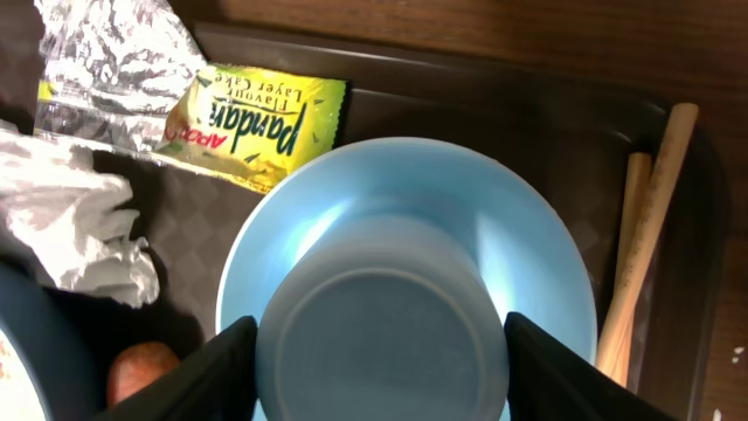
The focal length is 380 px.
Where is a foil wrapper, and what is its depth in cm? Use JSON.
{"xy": [118, 48], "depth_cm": 15.2}
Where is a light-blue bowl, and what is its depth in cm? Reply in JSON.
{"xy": [442, 183], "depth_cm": 12.3}
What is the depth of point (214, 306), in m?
0.172
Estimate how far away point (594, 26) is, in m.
0.166
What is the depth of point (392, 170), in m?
0.121
